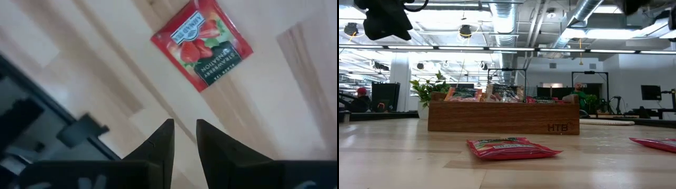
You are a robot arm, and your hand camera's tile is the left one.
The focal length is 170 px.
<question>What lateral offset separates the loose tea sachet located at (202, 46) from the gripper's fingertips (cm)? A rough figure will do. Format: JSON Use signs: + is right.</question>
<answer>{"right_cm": 2}</answer>
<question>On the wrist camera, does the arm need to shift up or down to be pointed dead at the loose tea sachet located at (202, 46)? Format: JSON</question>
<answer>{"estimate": "up"}</answer>
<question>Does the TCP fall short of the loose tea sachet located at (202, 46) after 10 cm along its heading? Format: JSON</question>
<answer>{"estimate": false}</answer>
